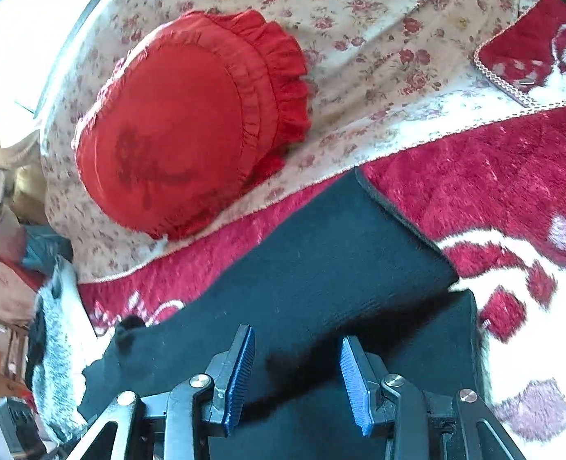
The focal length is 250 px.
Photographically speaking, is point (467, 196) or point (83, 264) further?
point (83, 264)

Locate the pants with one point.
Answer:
(330, 273)

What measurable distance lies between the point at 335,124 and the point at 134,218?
0.351m

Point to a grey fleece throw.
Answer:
(56, 346)

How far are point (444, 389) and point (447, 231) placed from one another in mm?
84

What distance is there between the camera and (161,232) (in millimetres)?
418

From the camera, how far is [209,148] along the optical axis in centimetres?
29.9

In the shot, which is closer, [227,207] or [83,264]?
[227,207]

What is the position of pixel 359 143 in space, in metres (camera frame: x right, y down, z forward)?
(0.082, -0.097, 0.259)

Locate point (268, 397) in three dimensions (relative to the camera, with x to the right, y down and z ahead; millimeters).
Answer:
(-9, 93, 119)

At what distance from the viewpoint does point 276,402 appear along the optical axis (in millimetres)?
116

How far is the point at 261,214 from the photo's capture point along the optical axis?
244mm

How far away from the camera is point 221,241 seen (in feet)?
0.860

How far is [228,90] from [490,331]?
1.037 ft

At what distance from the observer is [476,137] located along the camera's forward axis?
134 mm

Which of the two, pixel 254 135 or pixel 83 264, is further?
pixel 83 264

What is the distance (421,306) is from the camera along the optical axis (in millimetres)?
100

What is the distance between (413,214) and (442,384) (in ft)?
0.325

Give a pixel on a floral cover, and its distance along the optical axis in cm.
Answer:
(371, 60), 26.8 cm

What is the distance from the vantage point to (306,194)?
0.706ft
